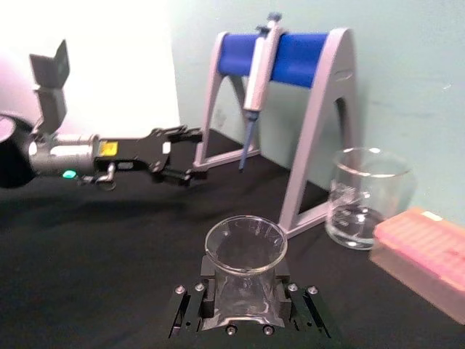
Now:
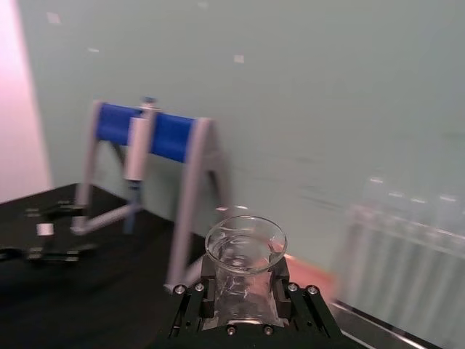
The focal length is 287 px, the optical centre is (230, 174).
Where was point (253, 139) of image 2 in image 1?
[402, 61]
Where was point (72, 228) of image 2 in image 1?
[193, 163]
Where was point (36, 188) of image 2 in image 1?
hidden
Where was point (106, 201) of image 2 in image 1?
[223, 143]
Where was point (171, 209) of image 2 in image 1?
[288, 156]
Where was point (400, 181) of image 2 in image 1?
out of view
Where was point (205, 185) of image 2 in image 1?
[329, 125]
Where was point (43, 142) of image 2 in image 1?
[176, 91]
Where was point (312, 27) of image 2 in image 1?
out of view
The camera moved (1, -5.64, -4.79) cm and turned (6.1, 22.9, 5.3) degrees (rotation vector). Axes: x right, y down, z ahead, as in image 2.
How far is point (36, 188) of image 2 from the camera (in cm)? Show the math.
Match in image 1: hidden, so can't triangulate
Estimated depth ≈ 100.1 cm
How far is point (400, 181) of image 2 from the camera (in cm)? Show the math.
Match in image 1: out of view, so can't triangulate
Estimated depth ≈ 36.1 cm
